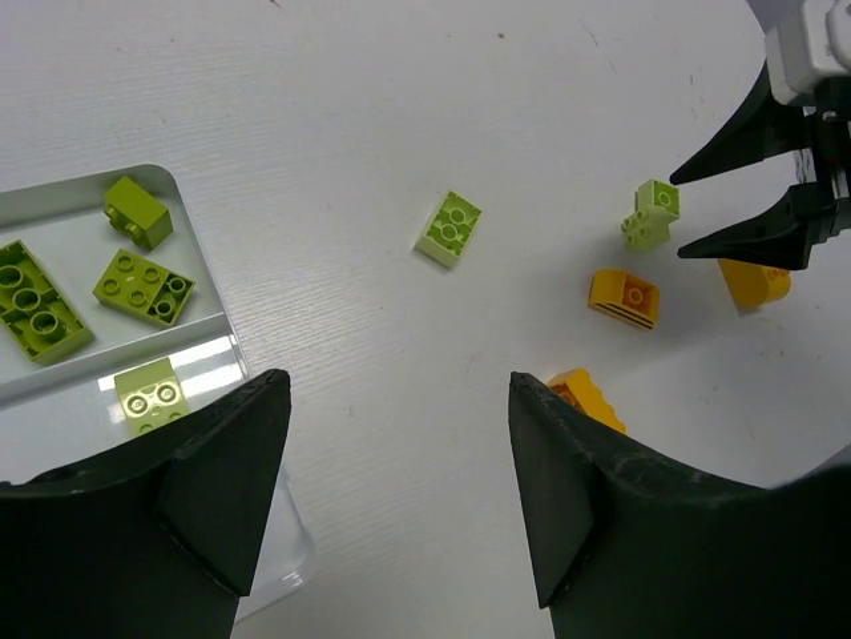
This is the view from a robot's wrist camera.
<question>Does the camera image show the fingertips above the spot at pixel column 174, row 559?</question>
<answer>Yes.</answer>
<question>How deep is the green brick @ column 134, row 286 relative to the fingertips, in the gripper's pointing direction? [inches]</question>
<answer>Approx. 5.1 inches.</answer>
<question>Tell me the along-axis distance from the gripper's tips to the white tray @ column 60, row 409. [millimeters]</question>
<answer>I'd say 67 millimeters.</answer>
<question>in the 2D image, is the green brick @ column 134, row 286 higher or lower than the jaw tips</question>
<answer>In the 2D image, the green brick @ column 134, row 286 appears higher than the jaw tips.</answer>
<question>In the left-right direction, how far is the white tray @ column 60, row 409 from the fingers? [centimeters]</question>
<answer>My estimate is 19.9 centimeters left.</answer>
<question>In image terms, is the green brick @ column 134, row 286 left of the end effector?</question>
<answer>Yes.</answer>
